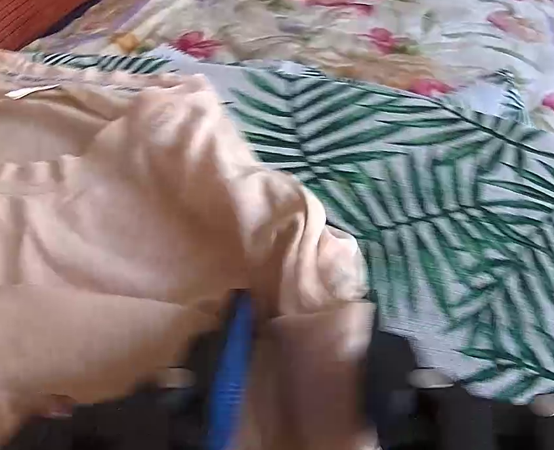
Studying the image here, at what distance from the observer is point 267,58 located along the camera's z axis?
64.8 cm

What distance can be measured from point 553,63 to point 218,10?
0.715 meters

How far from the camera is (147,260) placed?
0.446ft

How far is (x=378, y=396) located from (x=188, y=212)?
0.291ft

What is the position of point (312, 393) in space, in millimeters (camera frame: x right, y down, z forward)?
(9, 42, 95)

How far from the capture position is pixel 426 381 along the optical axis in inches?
3.10

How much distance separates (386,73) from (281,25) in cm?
25.4

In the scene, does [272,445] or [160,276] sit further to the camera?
[160,276]

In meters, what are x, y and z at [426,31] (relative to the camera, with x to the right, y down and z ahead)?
(0.288, -0.374, 0.685)

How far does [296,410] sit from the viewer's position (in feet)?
0.318

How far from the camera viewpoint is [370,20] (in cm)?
72.0

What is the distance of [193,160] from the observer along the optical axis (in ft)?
0.461

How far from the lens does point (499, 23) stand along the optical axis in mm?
706

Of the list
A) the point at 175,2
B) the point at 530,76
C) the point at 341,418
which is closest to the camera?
the point at 341,418

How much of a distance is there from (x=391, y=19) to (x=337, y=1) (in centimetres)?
13.9

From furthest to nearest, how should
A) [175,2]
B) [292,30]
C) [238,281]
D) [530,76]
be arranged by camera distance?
[175,2] → [292,30] → [530,76] → [238,281]

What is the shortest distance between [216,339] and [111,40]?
2.674 ft

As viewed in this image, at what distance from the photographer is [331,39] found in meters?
0.675

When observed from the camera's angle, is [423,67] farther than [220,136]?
Yes

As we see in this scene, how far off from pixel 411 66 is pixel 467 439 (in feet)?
2.157

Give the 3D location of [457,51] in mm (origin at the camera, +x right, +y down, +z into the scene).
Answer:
(329, -314, 638)

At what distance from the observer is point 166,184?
145 millimetres
